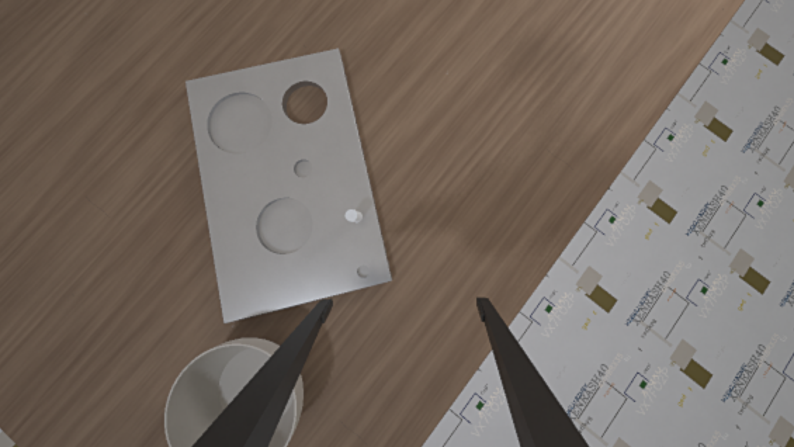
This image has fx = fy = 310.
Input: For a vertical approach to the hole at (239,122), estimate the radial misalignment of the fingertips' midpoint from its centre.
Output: 7.3 inches.
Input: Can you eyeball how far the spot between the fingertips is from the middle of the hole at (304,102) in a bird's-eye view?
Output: 6.5 inches.
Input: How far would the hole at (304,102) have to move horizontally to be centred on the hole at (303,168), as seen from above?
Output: 2.2 inches.
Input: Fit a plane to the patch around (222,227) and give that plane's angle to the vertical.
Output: 90°.
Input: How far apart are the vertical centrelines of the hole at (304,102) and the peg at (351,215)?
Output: 4.1 inches.
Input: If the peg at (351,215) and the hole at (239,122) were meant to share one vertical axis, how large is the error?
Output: 4.8 inches.
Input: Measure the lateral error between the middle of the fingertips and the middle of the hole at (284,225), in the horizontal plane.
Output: 4.1 inches.
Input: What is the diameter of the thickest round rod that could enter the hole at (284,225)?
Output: 1.7 inches.
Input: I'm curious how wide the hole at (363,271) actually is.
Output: 0.4 inches.
